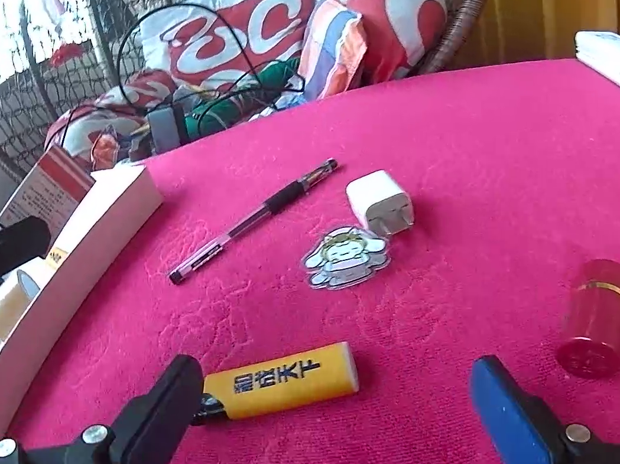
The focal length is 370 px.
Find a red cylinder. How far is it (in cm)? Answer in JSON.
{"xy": [597, 318], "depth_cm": 10.5}
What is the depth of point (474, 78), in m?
0.33
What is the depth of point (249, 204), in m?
0.27
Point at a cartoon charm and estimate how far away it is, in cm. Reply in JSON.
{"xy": [349, 259], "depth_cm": 17.8}
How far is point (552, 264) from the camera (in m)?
0.15
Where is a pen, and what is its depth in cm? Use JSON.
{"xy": [251, 224], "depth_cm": 24.0}
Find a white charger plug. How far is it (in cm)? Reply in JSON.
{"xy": [381, 203], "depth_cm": 18.6}
